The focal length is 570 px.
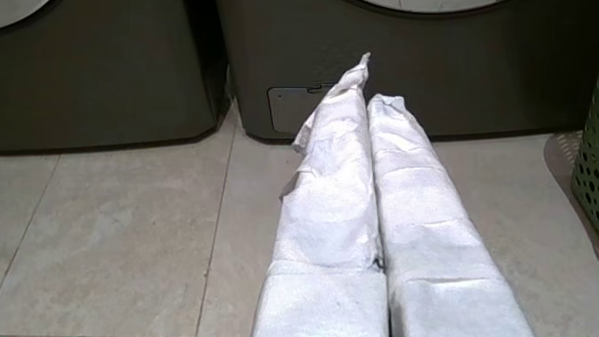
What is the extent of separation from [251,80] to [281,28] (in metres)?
0.124

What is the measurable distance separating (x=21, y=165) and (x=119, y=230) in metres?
0.268

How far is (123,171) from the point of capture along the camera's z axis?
1.055 m

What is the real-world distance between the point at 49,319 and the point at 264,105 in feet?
1.573

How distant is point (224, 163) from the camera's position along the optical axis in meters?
1.052

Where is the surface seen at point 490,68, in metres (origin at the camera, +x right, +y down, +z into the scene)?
(0.313, -0.165, 0.912)

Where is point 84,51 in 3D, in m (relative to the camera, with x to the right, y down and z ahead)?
(-0.346, -0.191, 0.907)

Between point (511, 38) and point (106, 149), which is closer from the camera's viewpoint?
point (511, 38)

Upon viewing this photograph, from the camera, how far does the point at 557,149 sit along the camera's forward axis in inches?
40.12

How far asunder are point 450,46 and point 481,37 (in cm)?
4.8

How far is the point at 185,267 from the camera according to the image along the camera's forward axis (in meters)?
0.920

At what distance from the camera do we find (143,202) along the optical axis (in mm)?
1009

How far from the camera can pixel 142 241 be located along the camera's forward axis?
95.6 centimetres

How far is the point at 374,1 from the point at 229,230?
0.439m

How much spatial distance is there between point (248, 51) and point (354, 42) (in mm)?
170

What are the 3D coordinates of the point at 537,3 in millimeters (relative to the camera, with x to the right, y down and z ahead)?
(355, -248, 820)

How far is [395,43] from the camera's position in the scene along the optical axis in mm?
874

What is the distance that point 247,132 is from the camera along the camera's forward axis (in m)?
1.070

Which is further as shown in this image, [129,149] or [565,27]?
[129,149]

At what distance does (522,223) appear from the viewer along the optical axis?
92.8cm

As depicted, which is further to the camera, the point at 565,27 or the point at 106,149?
the point at 106,149
